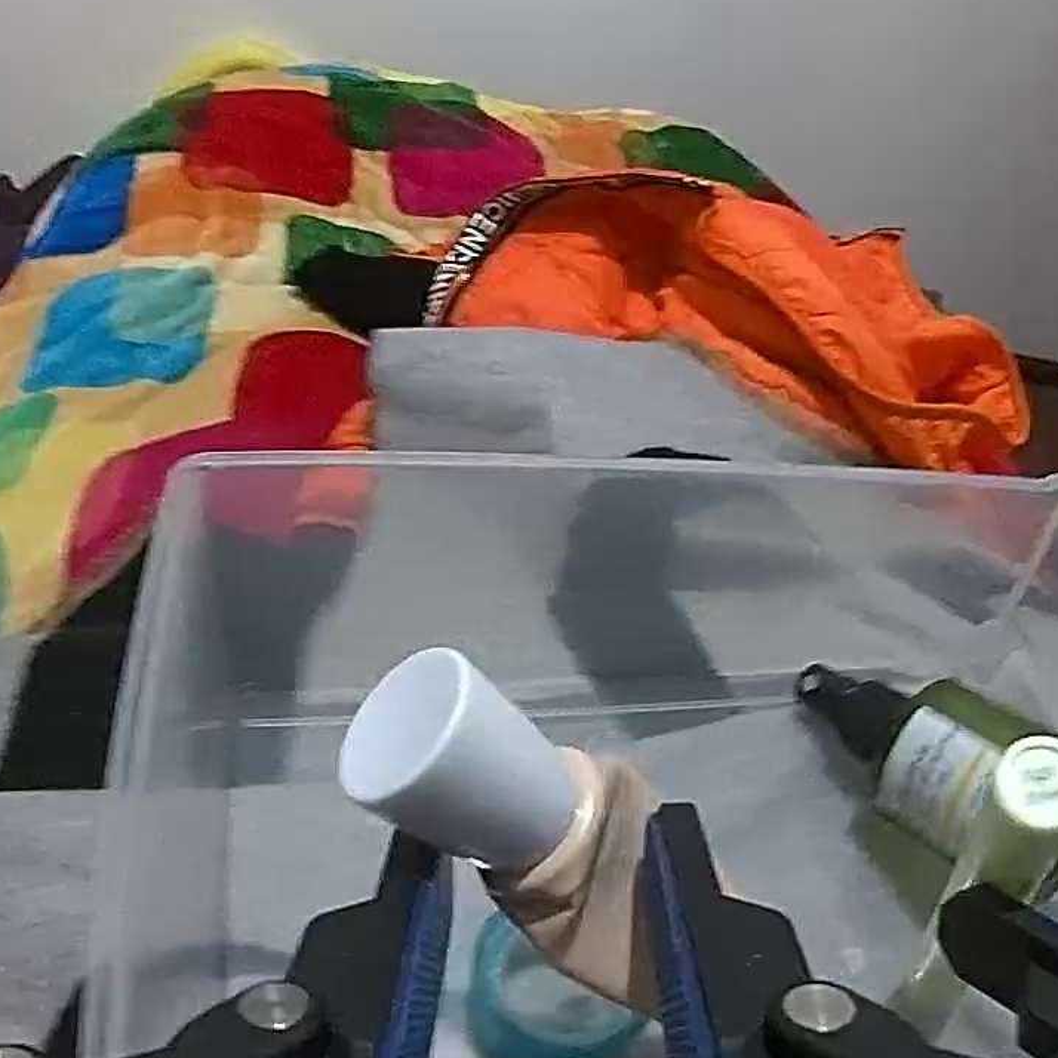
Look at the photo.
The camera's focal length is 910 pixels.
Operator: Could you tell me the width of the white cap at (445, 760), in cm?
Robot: Approximately 2 cm
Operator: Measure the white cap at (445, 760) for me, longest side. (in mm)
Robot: Approximately 29 mm
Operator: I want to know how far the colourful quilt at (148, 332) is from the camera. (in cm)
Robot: Approximately 54 cm
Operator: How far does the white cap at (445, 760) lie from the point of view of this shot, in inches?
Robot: Approximately 4 in
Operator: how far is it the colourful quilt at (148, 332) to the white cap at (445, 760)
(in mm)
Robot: Approximately 550 mm
